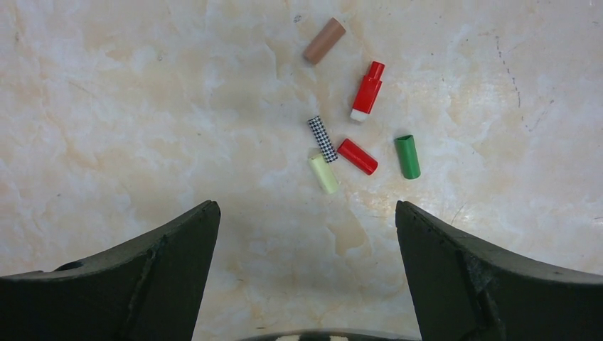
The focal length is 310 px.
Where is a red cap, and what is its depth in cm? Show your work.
Location: (348, 149)
Edge pixels: (341, 144), (375, 170)
Apparent span = √((375 - 341)² + (170 - 144)²) = 43 px
Actual span ≈ 3.1 cm
Depth = focal length · actual span / apparent span = 310 · 3.1 / 43 = 22.3 cm
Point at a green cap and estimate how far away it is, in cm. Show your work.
Location: (404, 142)
Edge pixels: (403, 136), (411, 178)
Apparent span = √((411 - 403)² + (178 - 136)²) = 43 px
Actual span ≈ 3.1 cm
Depth = focal length · actual span / apparent span = 310 · 3.1 / 43 = 22.3 cm
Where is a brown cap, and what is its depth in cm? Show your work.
Location: (333, 31)
Edge pixels: (307, 60), (340, 23)
Apparent span = √((340 - 307)² + (60 - 23)²) = 50 px
Actual span ≈ 3.1 cm
Depth = focal length · actual span / apparent span = 310 · 3.1 / 50 = 19.2 cm
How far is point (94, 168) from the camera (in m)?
0.27
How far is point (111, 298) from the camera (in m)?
0.07
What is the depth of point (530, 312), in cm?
6.0
